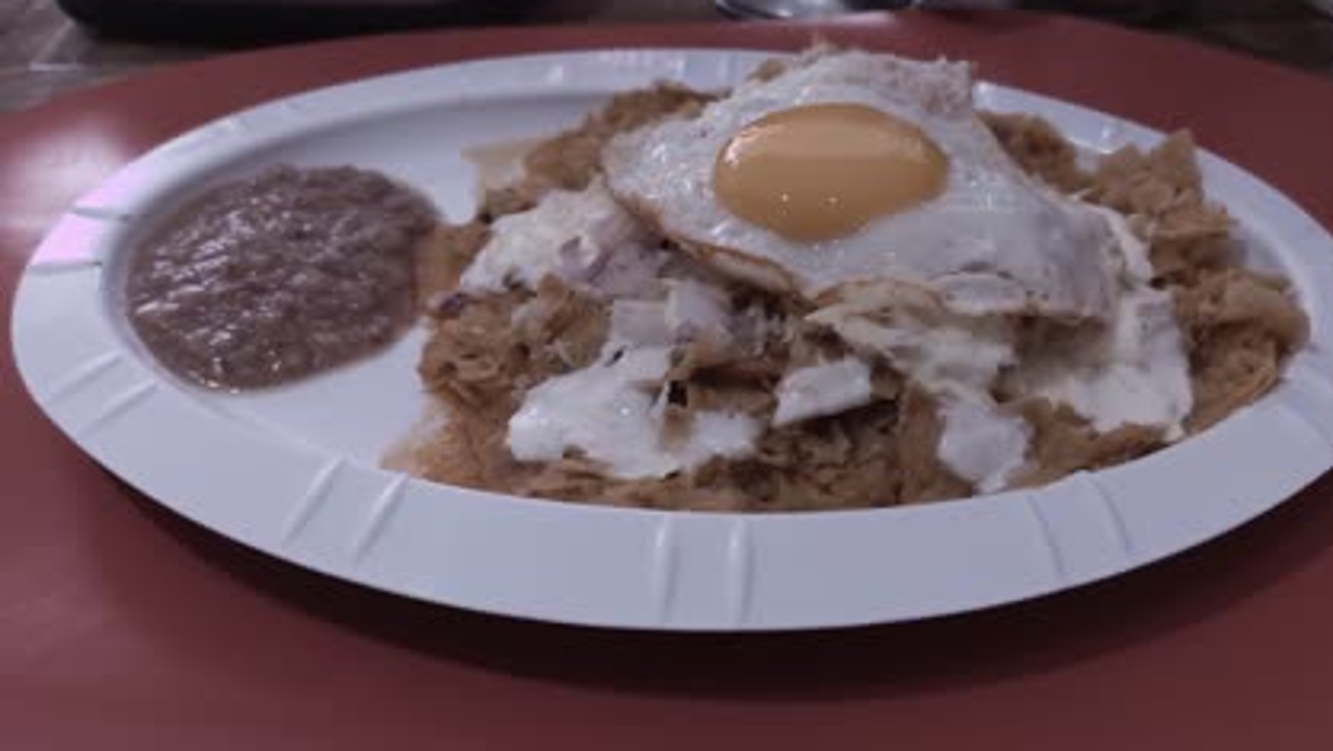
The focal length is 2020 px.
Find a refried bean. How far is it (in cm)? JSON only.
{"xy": [279, 276], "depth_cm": 40.4}
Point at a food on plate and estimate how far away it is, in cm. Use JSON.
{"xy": [832, 305], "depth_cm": 36.4}
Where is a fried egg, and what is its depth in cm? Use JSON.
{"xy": [867, 193], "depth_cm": 37.6}
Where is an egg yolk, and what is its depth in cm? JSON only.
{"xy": [826, 170], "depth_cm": 37.8}
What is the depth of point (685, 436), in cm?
35.4
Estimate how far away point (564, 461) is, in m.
0.35
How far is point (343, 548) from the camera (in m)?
0.32
